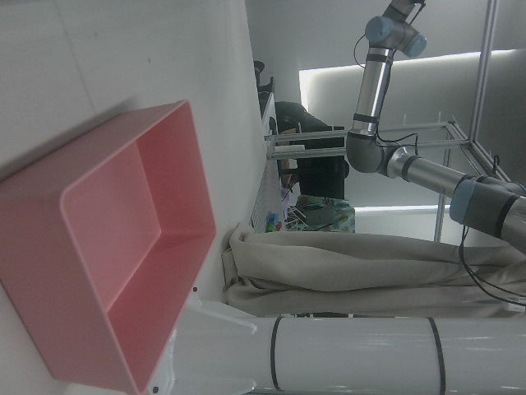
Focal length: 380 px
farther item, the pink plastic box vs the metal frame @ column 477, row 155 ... the metal frame
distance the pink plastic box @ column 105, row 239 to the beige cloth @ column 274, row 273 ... 21.8 in
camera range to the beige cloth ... 38.9 in
